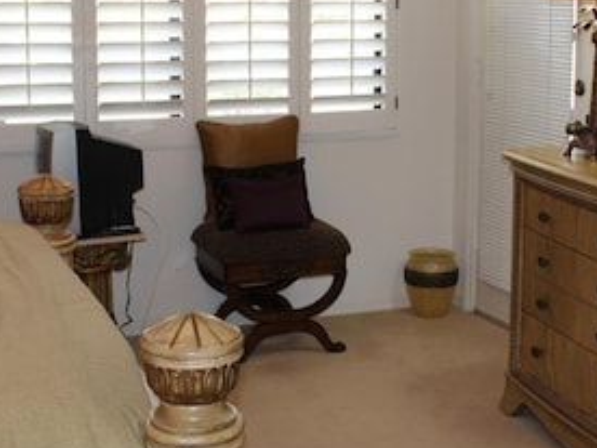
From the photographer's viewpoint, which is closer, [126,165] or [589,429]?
[589,429]

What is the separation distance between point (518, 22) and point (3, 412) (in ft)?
12.0

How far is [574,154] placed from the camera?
389cm

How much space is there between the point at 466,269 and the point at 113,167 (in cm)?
190

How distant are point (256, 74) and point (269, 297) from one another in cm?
102

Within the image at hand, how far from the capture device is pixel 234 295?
188 inches

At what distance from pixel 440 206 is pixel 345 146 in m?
0.61

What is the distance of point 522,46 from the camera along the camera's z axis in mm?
4972

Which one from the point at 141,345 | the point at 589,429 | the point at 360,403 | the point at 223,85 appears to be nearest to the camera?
the point at 141,345

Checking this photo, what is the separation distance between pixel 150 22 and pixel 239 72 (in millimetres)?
465

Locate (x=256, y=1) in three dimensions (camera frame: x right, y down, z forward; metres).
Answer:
(-0.19, -1.02, 5.13)

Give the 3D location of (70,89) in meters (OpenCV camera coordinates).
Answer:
(-0.99, -0.58, 4.91)

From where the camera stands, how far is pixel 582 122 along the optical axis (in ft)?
14.5

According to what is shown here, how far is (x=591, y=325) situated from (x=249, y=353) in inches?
69.5

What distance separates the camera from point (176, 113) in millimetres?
5097

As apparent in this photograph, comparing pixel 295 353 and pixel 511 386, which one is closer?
pixel 511 386

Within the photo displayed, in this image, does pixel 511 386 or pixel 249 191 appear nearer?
pixel 511 386

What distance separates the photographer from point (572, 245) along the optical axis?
3.68 meters

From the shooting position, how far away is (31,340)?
2136 millimetres

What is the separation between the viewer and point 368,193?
5.53 metres

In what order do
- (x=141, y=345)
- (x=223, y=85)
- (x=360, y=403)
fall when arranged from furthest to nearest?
(x=223, y=85) > (x=360, y=403) > (x=141, y=345)

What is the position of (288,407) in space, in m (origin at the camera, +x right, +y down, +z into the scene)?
(-0.04, 0.69, 4.32)

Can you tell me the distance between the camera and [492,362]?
15.7ft
